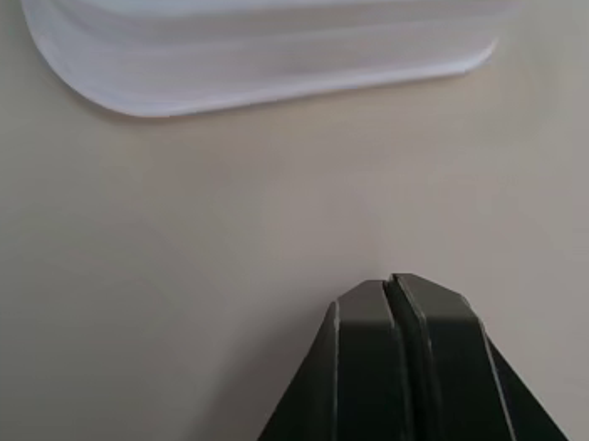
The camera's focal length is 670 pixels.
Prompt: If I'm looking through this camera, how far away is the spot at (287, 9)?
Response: approx. 3.5 in

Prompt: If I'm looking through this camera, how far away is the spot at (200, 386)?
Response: approx. 3.6 in

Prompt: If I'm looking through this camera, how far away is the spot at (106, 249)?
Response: approx. 3.8 in

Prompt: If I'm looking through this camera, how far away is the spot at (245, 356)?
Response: approx. 3.7 in

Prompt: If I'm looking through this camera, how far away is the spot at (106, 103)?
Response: approx. 4.0 in

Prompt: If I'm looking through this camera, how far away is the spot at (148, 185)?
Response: approx. 4.0 in

